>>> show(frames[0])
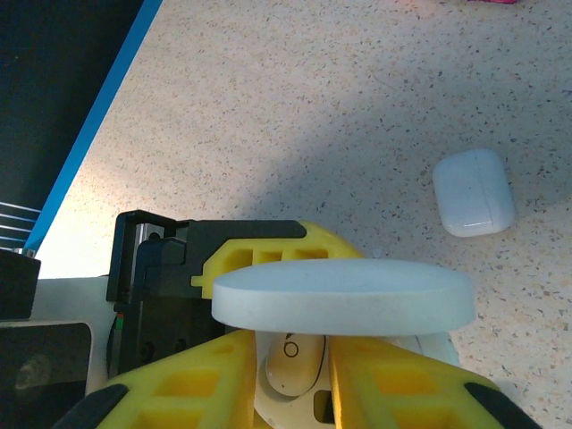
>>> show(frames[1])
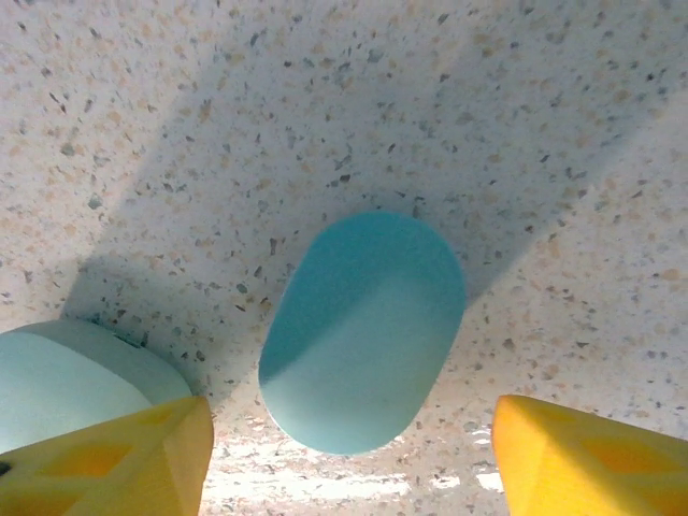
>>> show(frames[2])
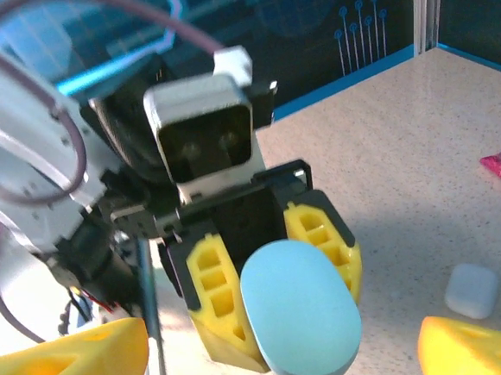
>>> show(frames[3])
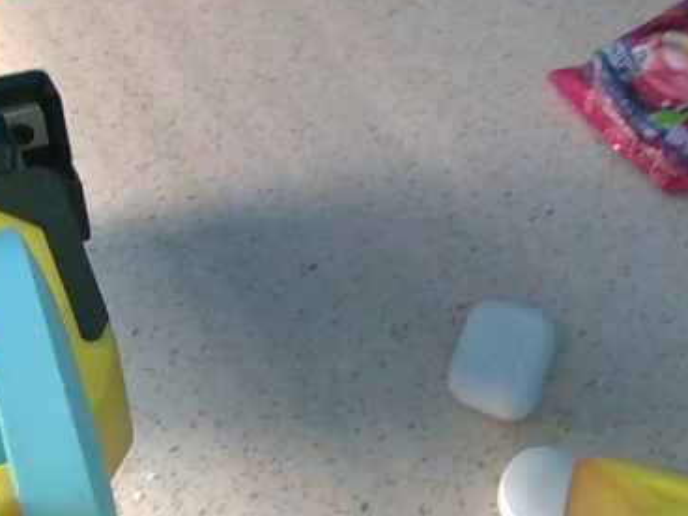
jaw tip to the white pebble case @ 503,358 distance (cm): 27.8
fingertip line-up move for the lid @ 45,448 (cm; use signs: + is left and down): 3.1, -1.3
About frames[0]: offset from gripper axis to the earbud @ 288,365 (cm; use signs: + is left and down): 0.1, 0.6
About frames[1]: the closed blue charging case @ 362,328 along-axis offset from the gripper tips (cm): 0.9
